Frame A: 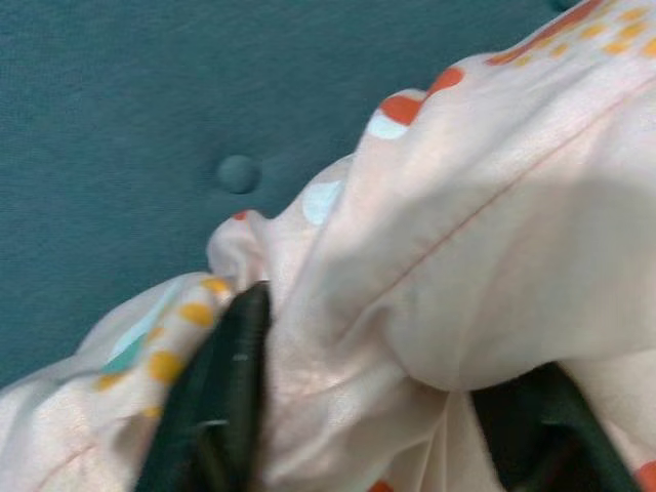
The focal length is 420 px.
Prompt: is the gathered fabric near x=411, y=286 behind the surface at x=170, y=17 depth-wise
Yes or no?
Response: No.

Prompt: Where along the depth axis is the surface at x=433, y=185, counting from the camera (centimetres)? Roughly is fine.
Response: 8 centimeters.

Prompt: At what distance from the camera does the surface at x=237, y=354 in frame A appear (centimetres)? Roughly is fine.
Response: 8 centimeters.

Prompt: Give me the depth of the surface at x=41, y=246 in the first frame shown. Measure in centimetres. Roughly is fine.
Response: 21 centimeters.

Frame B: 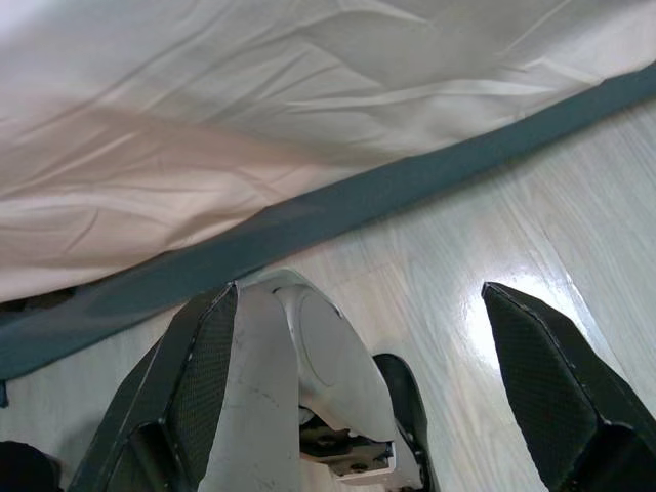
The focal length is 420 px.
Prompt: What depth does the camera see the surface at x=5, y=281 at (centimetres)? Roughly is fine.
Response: 30 centimeters.

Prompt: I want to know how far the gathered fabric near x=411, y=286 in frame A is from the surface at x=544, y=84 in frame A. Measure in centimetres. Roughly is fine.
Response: 5 centimeters.

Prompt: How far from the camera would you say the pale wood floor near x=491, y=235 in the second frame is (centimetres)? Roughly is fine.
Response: 56 centimeters.

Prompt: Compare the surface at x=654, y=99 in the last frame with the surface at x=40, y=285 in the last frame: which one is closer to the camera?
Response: The surface at x=40, y=285 in the last frame.

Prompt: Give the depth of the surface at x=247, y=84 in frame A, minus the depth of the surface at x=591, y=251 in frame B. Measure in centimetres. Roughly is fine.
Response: -32 centimeters.

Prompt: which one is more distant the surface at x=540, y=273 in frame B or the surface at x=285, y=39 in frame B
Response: The surface at x=540, y=273 in frame B.

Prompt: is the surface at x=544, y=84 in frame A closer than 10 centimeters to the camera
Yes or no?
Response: Yes.

